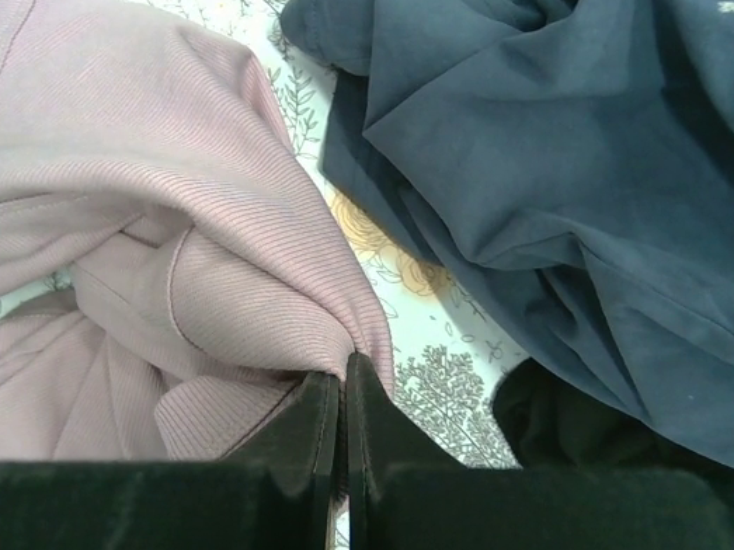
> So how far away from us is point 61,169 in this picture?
15.8 cm
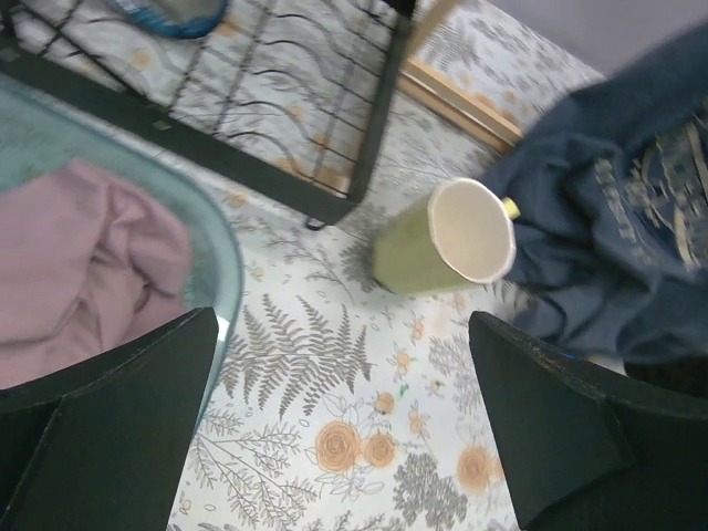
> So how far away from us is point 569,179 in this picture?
49.7 cm
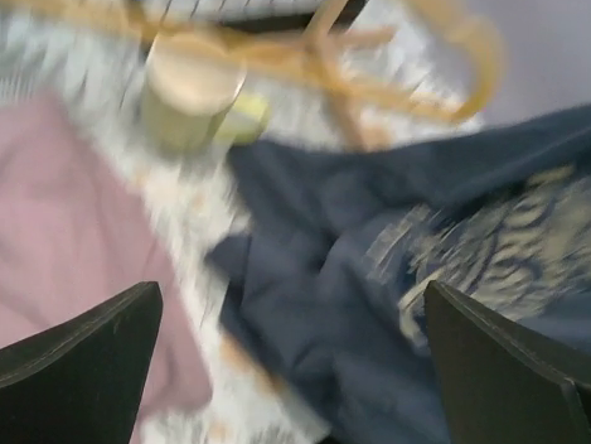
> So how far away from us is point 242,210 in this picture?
52.7 cm
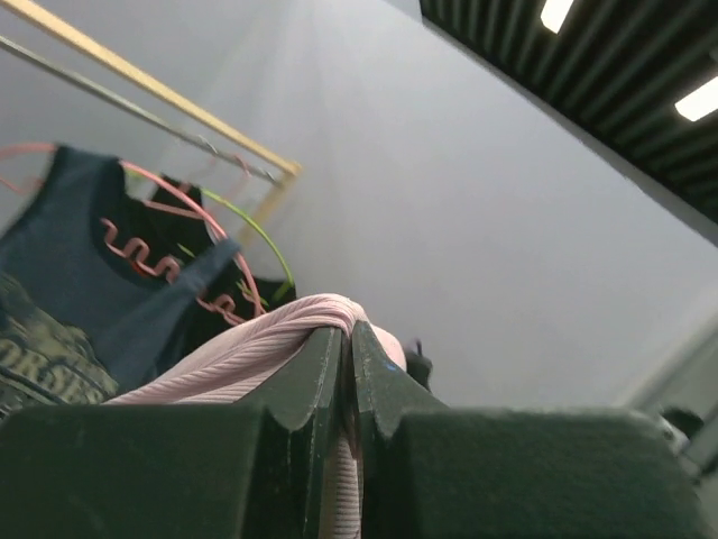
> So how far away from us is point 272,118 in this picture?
83.4 cm
